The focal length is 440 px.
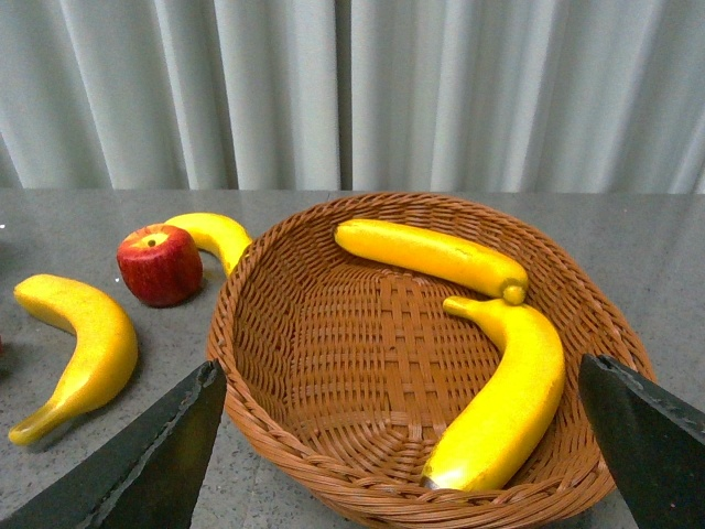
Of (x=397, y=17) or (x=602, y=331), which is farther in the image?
(x=397, y=17)

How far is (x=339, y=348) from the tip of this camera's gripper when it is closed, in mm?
229

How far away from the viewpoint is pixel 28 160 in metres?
0.64

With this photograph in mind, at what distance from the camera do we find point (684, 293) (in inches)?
16.26

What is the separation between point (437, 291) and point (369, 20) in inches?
14.29

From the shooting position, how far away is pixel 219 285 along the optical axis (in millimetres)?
422

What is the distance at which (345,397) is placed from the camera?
0.29 m

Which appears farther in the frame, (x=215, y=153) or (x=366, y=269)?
(x=215, y=153)

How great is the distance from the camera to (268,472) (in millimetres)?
250

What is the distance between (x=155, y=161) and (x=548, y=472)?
2.115ft

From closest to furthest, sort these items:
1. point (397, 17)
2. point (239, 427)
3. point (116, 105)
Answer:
point (239, 427) < point (397, 17) < point (116, 105)

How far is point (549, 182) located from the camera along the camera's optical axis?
2.189 feet

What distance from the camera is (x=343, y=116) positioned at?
24.15 inches

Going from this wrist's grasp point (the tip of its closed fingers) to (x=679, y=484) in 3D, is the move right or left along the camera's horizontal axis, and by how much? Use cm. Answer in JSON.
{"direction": "right", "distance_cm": 4.7}

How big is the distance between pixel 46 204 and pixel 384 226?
501 millimetres

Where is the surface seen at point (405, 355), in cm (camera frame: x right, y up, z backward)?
(3.9, -6.2, -32.0)

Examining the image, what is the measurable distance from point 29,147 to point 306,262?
1.686 feet

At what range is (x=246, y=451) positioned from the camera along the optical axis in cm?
26.2

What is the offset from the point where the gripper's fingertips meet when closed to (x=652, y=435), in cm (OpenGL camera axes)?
(4.6, -0.8, 2.2)

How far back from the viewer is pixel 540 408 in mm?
233

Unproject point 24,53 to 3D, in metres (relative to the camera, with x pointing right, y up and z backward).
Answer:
(-0.432, 0.285, -0.573)

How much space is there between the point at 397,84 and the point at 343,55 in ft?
0.27

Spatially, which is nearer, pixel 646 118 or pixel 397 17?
pixel 397 17

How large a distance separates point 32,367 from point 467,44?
0.58 meters

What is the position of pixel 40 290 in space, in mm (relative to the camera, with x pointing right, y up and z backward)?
(-252, -17, -351)

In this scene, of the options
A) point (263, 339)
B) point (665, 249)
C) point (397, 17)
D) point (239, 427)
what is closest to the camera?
point (239, 427)

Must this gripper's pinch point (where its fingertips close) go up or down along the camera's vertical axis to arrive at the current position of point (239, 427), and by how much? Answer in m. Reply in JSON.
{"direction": "down", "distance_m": 0.050}
